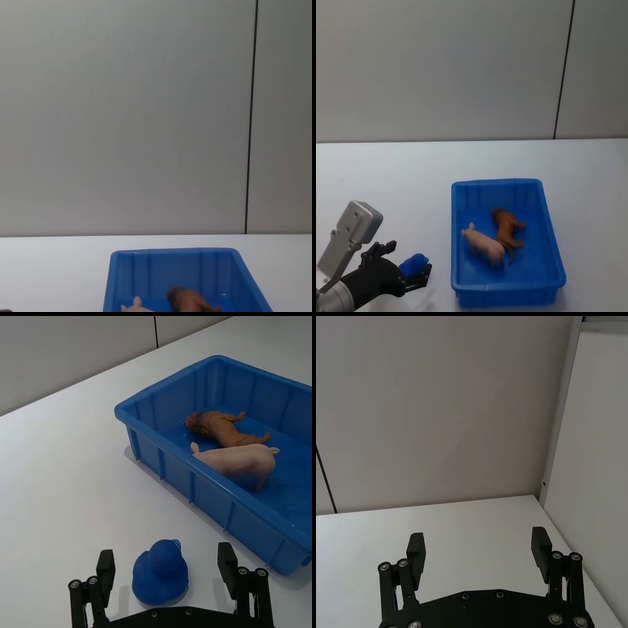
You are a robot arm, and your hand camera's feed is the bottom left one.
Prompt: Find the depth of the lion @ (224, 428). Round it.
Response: Close to 30cm.

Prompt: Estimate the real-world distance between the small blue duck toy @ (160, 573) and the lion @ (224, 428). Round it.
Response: It comes to 18cm.

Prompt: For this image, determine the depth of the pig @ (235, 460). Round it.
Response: 25cm.

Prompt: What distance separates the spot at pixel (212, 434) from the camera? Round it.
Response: I'd estimate 31cm.

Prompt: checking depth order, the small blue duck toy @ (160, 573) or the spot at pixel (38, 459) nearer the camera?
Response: The small blue duck toy @ (160, 573), by the look of it.

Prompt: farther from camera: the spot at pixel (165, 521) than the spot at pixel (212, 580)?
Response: Yes.

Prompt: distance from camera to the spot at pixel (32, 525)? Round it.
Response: The depth is 27cm.

